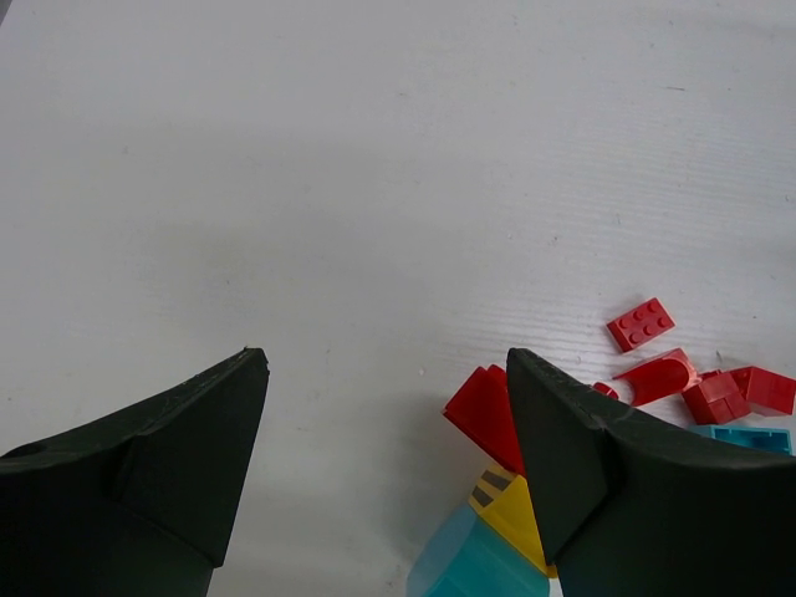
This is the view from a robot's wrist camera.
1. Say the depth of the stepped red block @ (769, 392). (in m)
about 0.205 m
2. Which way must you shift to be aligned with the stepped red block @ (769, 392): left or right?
right
